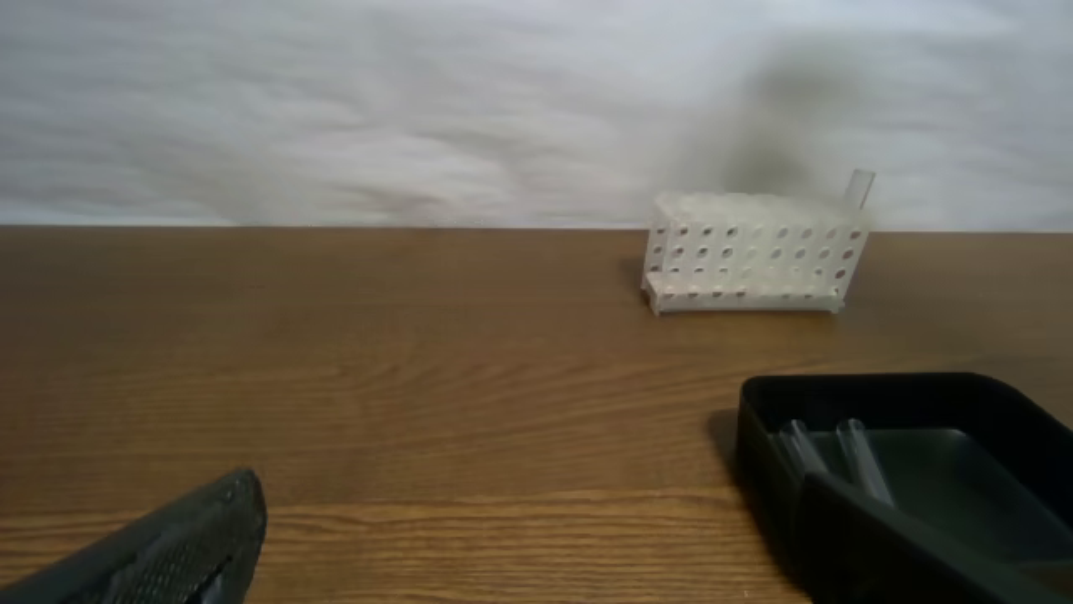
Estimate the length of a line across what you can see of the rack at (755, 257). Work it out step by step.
Actual size ≈ 18.7 cm
Edges: (647, 243), (865, 241)
Size in the image = √((865 - 647)² + (243 - 241)²) = 218 px
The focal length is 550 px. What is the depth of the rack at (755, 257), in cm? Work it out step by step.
Depth = focal length × actual size / size in the image = 550 × 18.7 / 218 = 47.2 cm
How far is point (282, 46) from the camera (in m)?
0.52
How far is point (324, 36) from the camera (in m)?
0.52
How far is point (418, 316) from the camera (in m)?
0.47
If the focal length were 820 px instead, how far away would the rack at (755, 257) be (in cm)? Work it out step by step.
Depth = focal length × actual size / size in the image = 820 × 18.7 / 218 = 70.3 cm
